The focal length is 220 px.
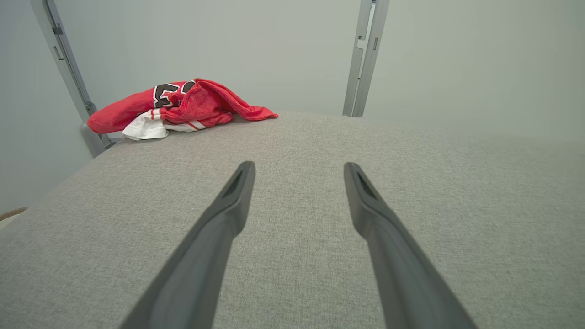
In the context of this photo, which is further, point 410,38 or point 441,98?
point 441,98

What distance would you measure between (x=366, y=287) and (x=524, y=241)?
180mm

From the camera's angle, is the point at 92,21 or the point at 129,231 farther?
the point at 92,21

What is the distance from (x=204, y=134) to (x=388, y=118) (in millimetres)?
662

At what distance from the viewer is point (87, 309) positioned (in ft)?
0.539

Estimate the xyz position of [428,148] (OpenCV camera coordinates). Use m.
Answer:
(0.222, -0.013, 0.359)

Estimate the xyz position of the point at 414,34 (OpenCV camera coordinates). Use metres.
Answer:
(0.370, -0.370, 0.660)

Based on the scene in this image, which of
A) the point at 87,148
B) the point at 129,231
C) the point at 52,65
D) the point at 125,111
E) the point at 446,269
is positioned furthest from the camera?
the point at 87,148

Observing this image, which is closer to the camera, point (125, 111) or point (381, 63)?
point (125, 111)

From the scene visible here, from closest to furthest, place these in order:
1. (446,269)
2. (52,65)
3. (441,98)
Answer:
1. (446,269)
2. (52,65)
3. (441,98)

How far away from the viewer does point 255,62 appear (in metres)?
0.741

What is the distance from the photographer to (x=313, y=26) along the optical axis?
67.3cm

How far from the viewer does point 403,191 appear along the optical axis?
27.0cm

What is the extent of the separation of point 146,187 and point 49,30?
654 mm

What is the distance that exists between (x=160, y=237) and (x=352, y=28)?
2.370ft

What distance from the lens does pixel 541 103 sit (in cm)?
72.9

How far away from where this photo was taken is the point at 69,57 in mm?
756

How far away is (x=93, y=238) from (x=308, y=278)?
0.212 m

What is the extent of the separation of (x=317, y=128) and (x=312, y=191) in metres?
0.171

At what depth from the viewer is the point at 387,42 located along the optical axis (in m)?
0.678

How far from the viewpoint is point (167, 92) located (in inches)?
14.59

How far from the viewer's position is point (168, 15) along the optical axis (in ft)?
2.241

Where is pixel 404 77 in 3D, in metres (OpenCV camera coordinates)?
(0.370, -0.262, 0.729)
